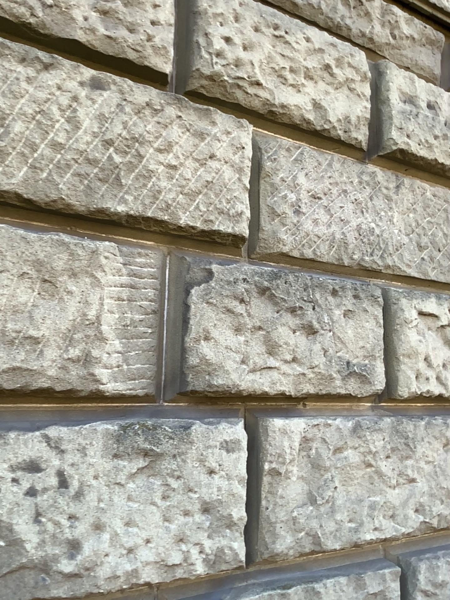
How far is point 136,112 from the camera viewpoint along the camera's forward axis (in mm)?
1498

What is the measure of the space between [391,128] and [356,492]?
148 cm

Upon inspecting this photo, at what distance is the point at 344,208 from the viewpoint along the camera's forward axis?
196 centimetres

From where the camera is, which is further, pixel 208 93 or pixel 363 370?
pixel 363 370

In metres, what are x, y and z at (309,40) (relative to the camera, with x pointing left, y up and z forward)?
(-0.33, 0.99, 1.93)

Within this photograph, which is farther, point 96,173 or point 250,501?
point 250,501

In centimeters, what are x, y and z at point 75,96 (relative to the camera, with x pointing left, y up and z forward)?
(42, 56, 141)

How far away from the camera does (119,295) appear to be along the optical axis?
4.66 feet

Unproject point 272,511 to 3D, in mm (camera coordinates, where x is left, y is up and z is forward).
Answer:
(-151, -687, 1566)

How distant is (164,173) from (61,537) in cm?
103

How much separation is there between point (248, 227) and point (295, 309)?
12.8 inches

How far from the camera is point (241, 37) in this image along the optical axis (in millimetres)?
1754

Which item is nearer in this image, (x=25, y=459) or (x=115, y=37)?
(x=25, y=459)

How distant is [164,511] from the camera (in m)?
1.35

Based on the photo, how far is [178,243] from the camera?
5.32 feet

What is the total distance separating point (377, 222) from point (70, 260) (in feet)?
4.18

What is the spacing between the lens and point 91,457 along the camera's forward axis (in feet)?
4.19

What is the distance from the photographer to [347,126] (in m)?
2.01

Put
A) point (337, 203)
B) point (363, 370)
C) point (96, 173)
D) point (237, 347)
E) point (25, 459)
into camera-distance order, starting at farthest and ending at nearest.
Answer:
point (337, 203) → point (363, 370) → point (237, 347) → point (96, 173) → point (25, 459)

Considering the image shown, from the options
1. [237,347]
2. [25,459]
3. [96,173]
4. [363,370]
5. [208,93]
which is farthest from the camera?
[363,370]

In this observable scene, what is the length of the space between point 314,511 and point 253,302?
2.33ft

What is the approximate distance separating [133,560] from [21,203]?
1.00 metres

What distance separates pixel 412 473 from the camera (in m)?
1.84
